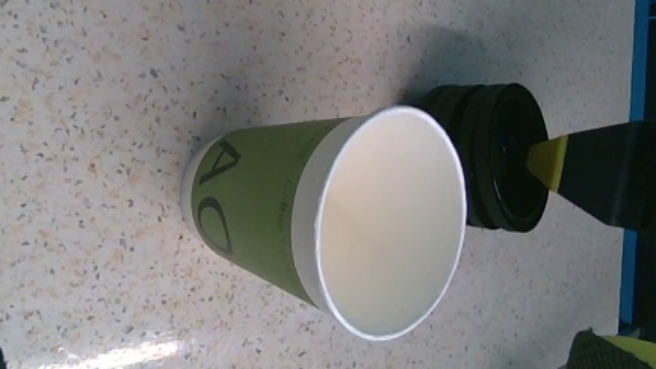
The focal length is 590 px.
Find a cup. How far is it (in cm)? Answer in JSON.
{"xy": [392, 224], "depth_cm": 26.3}
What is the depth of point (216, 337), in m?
0.305
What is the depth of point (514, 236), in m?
0.494
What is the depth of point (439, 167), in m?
0.245
